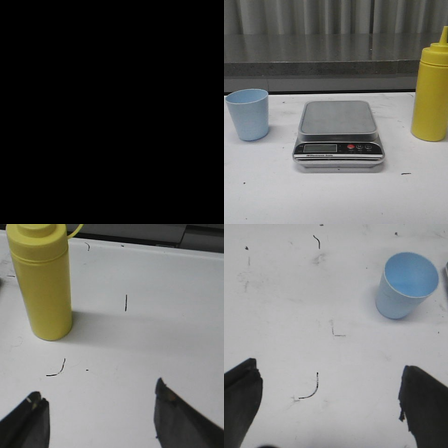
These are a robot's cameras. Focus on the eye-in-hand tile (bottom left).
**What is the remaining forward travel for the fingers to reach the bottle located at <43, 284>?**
0.186 meters

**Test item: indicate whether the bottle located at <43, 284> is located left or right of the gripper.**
left

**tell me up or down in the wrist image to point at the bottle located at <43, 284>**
up

